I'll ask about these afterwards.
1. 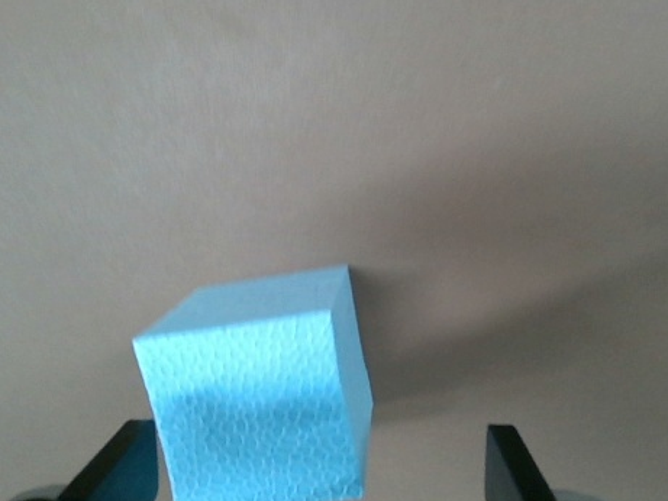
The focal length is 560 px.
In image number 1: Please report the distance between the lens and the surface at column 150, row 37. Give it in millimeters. 210 mm
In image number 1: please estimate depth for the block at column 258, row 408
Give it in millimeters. 159 mm
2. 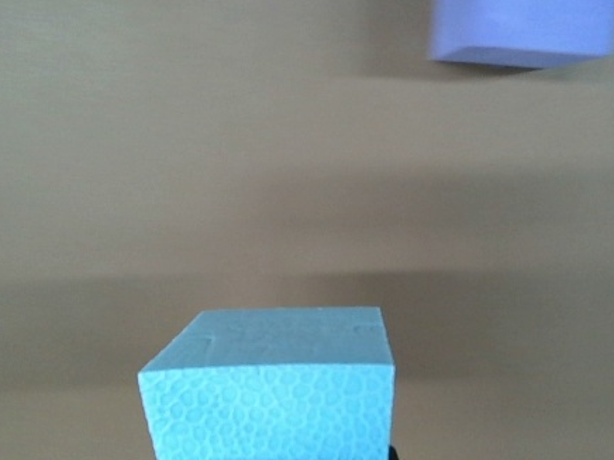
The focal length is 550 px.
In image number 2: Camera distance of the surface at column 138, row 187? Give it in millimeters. 288 mm
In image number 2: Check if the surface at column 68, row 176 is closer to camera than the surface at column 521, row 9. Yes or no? No
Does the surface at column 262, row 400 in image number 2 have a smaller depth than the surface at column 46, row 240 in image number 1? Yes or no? Yes
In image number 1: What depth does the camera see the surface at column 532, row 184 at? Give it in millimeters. 207 mm
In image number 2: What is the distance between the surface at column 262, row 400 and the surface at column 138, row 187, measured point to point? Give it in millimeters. 195 mm
